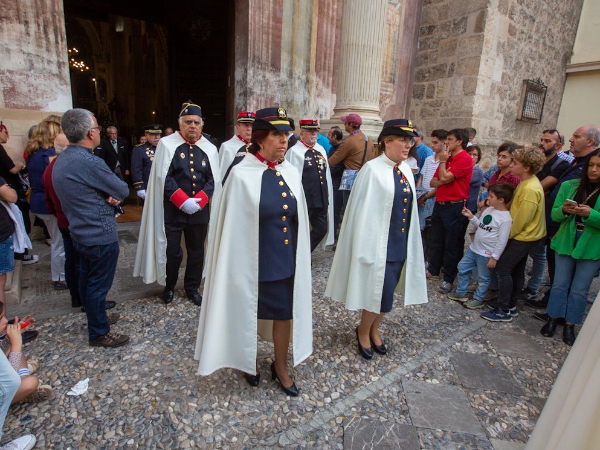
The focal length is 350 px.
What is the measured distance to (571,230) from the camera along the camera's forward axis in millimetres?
3676

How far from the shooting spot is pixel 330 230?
588 centimetres

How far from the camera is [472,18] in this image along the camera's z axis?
8979mm

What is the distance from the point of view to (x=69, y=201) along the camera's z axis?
263cm

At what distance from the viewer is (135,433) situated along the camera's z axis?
2.17 metres

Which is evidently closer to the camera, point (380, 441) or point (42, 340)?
point (380, 441)

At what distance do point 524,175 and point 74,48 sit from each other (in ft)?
84.1

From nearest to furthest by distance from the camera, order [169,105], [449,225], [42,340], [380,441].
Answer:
[380,441]
[42,340]
[449,225]
[169,105]

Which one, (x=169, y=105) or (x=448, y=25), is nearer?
(x=448, y=25)

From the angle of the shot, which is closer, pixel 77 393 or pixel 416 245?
pixel 77 393

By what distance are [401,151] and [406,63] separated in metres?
8.73

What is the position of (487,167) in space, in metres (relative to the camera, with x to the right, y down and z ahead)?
(4.45, -1.36, 8.54)

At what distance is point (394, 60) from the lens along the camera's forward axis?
1007 centimetres

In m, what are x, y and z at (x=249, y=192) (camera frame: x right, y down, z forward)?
(-0.33, -0.21, 2.30)

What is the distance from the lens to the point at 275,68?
851cm

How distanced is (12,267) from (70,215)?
3.33 feet

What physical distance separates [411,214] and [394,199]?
1.02 ft

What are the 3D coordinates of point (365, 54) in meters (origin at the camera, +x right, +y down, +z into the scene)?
(1.32, -3.44, 7.19)

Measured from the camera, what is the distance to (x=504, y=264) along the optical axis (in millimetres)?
4081

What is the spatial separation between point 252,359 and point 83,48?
2639cm

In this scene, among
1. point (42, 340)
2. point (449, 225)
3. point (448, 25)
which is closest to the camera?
point (42, 340)

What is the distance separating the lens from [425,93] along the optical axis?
405 inches

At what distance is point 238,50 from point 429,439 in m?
8.47
